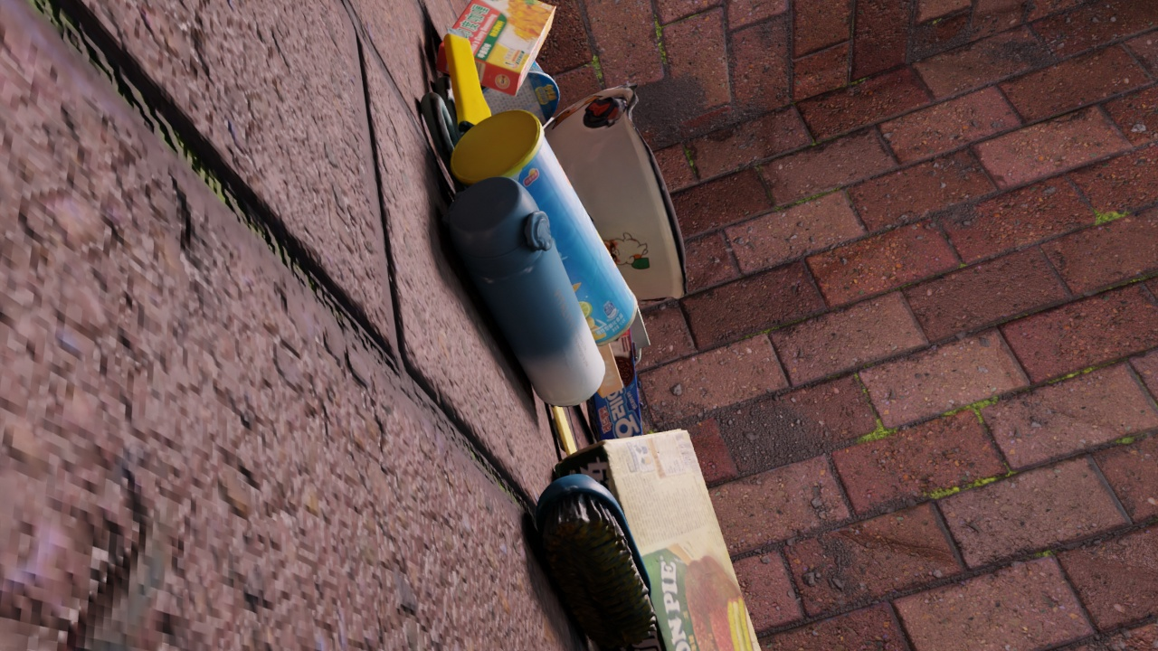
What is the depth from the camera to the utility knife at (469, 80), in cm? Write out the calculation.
Edges: (449, 32), (477, 123)
Physical span parallel to the image plane ≈ 7.8 cm
Span in pixels = √((477 − 449)² + (123 − 32)²) = 95 px
Focal length ≈ 830 px
Distance = focal length × physical span / span in pixels = 830 × 7.8 / 95 = 68.1 cm
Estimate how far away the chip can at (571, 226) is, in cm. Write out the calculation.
Edges: (474, 125), (637, 314)
Physical span parallel to the image plane ≈ 19.7 cm
Span in pixels = √((637 − 474)² + (314 − 125)²) = 250 px
Distance = focal length × physical span / span in pixels = 830 × 19.7 / 250 = 65.4 cm
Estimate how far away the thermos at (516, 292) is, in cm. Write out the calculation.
Edges: (476, 183), (584, 400)
Physical span parallel to the image plane ≈ 17.8 cm
Span in pixels = √((584 − 476)² + (400 − 183)²) = 242 px
Distance = focal length × physical span / span in pixels = 830 × 17.8 / 242 = 61.0 cm
